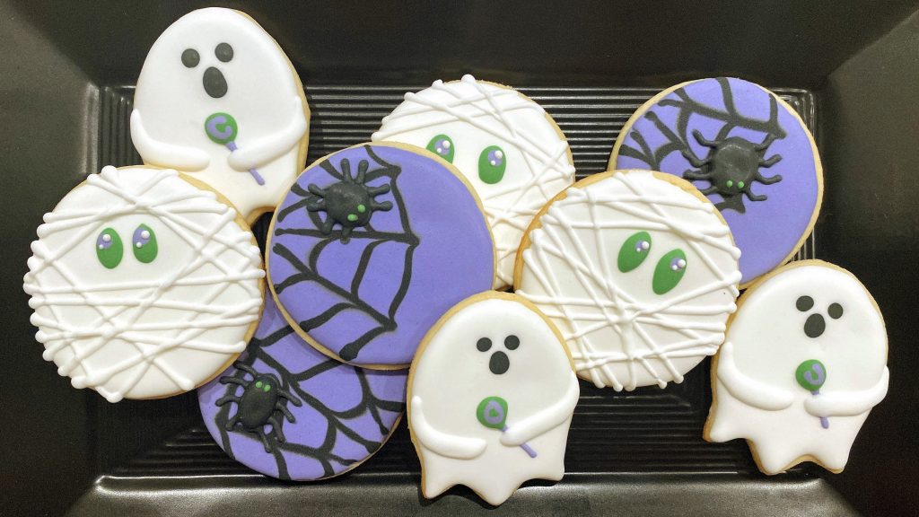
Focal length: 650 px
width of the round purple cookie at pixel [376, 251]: 7.1 centimeters
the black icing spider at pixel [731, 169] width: 3.4 centimeters
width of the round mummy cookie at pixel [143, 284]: 7.6 centimeters
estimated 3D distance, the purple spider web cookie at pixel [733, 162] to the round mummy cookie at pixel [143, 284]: 19.6 centimeters
